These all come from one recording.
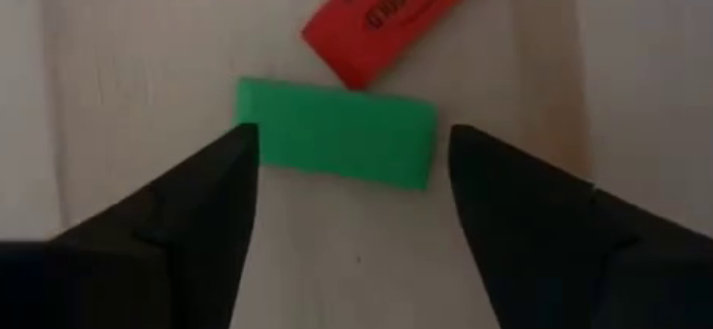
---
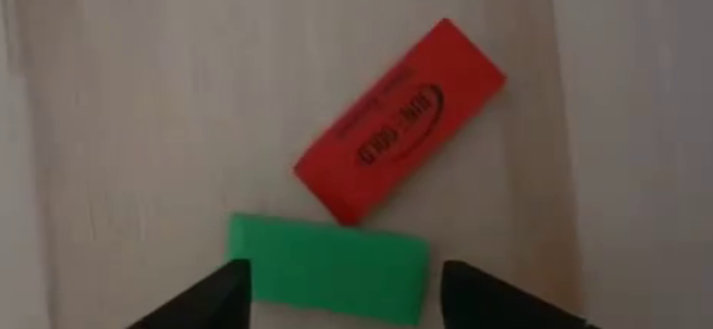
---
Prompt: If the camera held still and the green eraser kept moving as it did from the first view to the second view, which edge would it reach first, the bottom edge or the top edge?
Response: The bottom edge.

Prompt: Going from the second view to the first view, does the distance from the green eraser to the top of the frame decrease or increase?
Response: Decrease.

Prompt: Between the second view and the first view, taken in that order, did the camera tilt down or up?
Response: Down.

